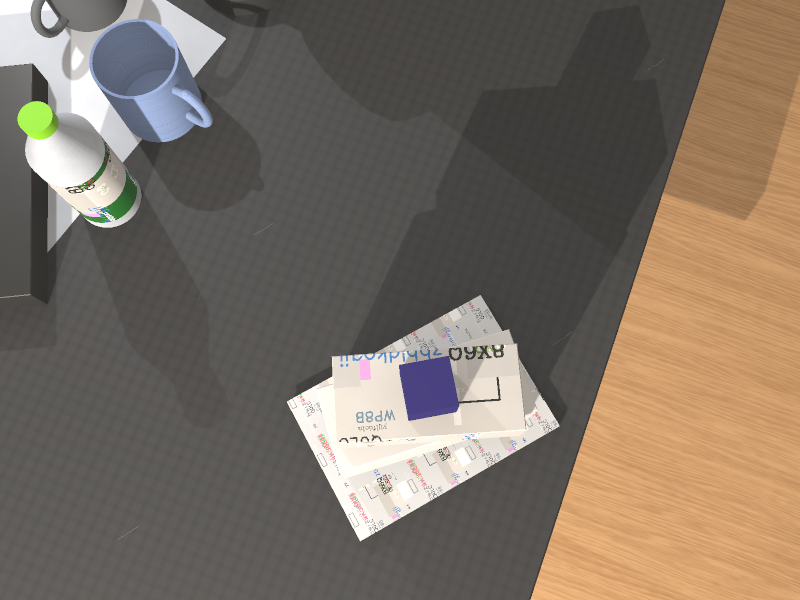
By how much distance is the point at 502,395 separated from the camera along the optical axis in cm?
69.6

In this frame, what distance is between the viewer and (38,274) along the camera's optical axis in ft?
2.819

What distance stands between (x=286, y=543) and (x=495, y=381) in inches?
10.86

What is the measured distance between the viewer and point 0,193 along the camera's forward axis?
0.863 m

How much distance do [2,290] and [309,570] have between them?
40.9 centimetres

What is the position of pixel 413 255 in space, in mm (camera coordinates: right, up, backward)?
(14, 47, -885)

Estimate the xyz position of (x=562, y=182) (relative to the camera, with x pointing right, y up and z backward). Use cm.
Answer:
(17.4, 12.6, -90.4)

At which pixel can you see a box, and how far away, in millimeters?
(383, 402), 696 millimeters

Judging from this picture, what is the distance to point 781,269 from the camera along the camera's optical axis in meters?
1.626

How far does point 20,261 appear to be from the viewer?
2.771 feet

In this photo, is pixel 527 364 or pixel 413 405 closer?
pixel 413 405

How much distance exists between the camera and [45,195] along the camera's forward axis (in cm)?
89.9

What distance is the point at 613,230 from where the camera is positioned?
889 millimetres

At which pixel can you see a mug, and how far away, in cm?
[141, 70], 92.8 cm

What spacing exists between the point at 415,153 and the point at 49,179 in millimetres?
369

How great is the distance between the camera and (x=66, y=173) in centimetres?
76.6

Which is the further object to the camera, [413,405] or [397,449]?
[397,449]

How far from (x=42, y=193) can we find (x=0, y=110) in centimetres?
9.7

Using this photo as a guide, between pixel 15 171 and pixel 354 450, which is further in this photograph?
pixel 15 171
